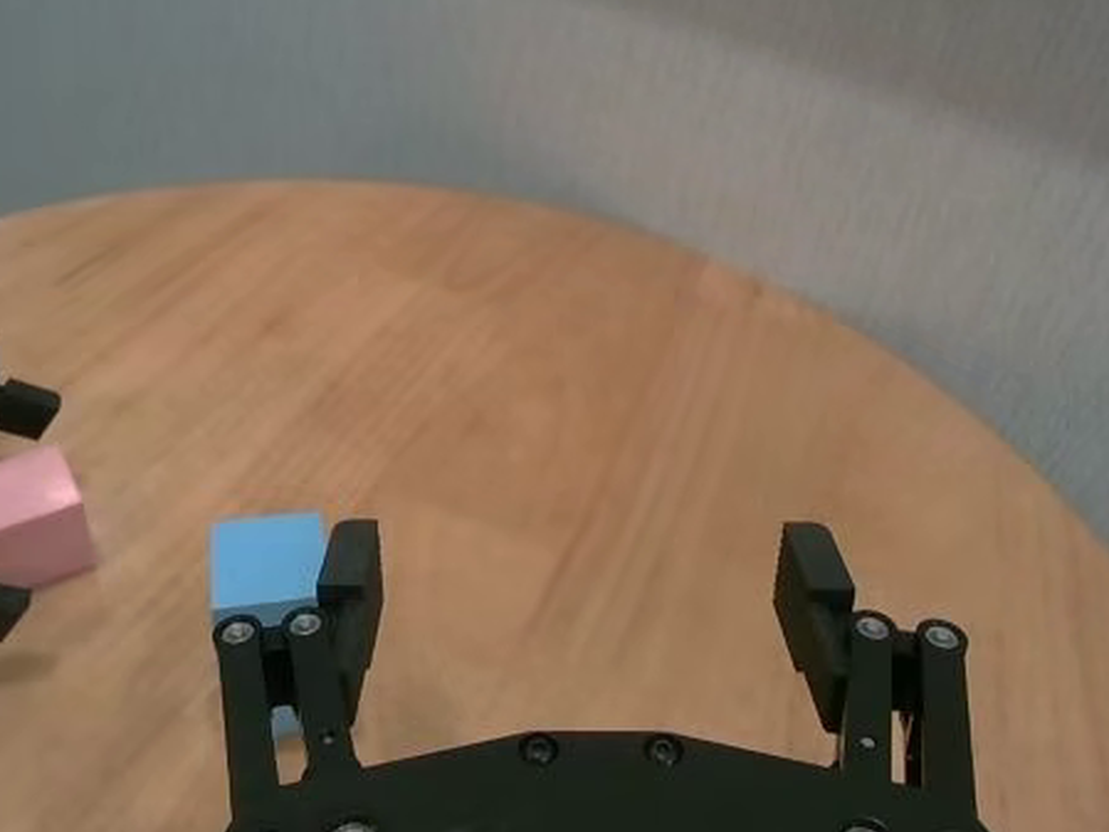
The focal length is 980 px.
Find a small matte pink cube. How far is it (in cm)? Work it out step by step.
Pixel: (25, 502)
Edges: (12, 457), (46, 580)
Size in the image = √((46 − 12)² + (580 − 457)²) = 128 px
Real size ≈ 4.1 cm
Depth = focal length × real size ÷ size in the image = 980 × 4.1 ÷ 128 = 31.4 cm
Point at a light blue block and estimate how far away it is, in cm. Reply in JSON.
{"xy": [265, 559], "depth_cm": 25.7}
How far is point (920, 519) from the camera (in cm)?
38.2
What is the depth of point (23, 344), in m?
0.41
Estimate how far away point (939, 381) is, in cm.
48.9
